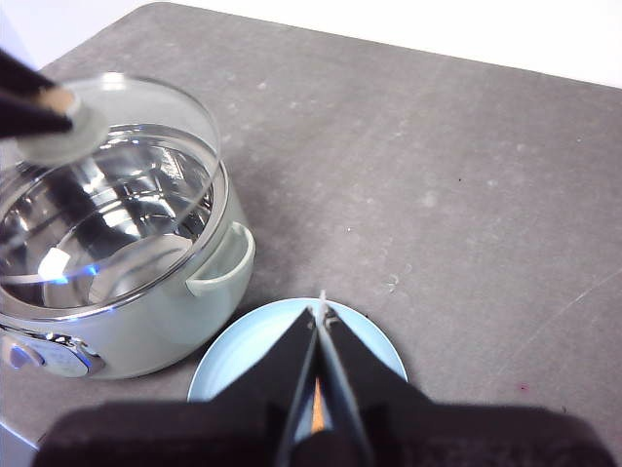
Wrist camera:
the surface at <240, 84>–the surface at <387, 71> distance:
250 millimeters
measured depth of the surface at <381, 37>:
800 millimeters
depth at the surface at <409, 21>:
754 millimeters
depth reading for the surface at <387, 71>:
741 millimeters
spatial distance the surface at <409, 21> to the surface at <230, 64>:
322 millimeters
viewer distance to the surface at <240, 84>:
750 millimeters
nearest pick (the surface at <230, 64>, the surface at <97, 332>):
the surface at <97, 332>
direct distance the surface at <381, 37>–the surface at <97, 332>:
691 millimeters
